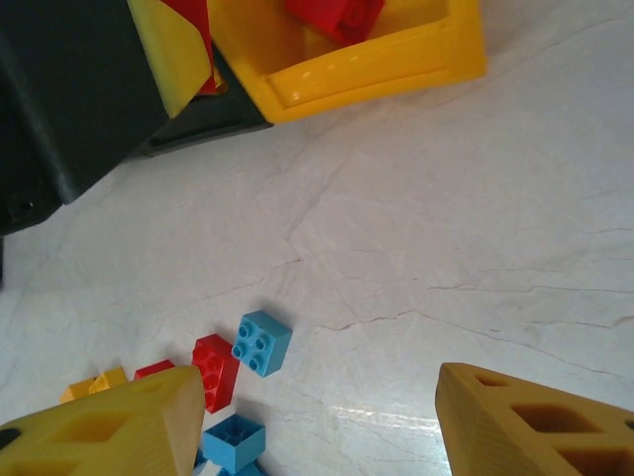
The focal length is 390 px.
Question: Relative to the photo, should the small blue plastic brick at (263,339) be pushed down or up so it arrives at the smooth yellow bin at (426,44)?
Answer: up

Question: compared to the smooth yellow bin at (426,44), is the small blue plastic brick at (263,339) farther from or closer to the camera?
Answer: farther

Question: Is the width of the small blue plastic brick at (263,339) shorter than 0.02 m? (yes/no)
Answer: no

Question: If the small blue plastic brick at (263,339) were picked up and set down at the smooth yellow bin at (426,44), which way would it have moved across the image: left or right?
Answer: right

